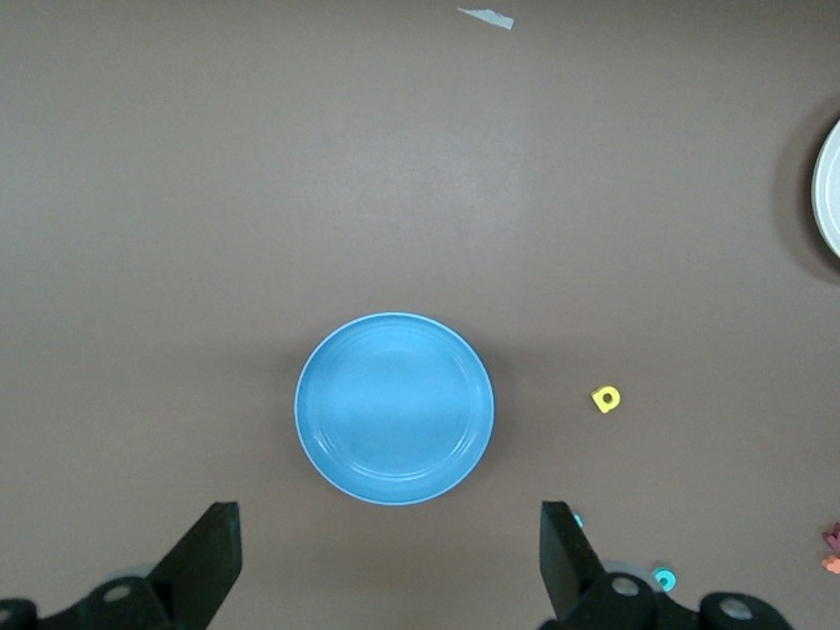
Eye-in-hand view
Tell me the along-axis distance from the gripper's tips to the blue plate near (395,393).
35.9 centimetres
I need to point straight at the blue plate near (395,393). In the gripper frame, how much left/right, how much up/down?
left: 2.0 centimetres, down: 4.4 centimetres
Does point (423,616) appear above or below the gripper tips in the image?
below
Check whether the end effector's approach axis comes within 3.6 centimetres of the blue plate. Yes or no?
no
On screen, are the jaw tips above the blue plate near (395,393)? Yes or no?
no
